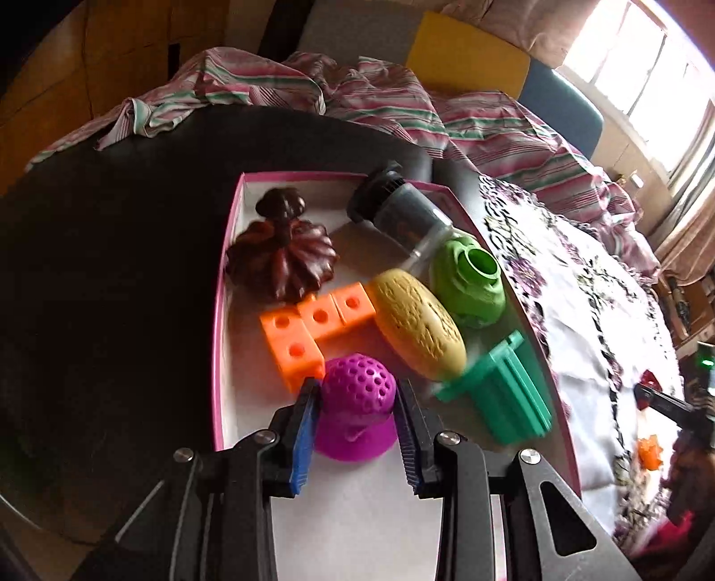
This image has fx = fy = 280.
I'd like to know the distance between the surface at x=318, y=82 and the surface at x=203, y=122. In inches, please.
~13.9 in

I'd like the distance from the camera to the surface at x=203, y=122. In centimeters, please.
~30.2 cm

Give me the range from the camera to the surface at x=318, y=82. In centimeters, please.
~48.7 cm

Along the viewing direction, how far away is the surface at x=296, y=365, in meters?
~0.123 m

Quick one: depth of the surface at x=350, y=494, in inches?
~4.6 in

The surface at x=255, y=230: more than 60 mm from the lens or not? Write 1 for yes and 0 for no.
1

